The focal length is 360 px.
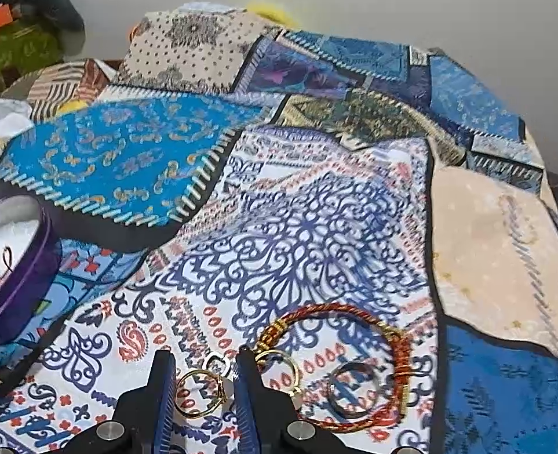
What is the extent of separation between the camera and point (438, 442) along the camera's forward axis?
0.11m

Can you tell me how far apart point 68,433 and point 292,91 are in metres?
0.60

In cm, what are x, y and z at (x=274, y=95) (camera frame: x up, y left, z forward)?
(17.3, 0.0, 45.2)

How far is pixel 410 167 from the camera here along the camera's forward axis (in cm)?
24.3

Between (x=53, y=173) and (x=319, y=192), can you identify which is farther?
(x=53, y=173)

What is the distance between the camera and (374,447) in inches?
4.44

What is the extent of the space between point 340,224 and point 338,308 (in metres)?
0.05

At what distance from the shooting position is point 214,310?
14.6 cm

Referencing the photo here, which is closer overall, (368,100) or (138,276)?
(138,276)

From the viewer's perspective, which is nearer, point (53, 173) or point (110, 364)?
point (110, 364)

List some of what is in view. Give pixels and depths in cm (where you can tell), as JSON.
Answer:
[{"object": "gold ring", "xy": [201, 395]}, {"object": "silver band", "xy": [352, 392]}, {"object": "red-and-gold twisted bracelet", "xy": [332, 318]}, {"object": "purple wall", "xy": [36, 263], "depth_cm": 17.2}]

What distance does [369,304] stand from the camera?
15.8 centimetres

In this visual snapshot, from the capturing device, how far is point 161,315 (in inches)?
5.56

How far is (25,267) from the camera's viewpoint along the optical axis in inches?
6.39

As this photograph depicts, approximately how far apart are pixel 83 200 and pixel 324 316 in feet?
0.69

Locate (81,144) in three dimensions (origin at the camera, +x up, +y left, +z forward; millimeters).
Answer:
(83, 178, 291)

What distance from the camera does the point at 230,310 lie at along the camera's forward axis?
14.7 centimetres

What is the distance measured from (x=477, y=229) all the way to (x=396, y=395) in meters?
0.17
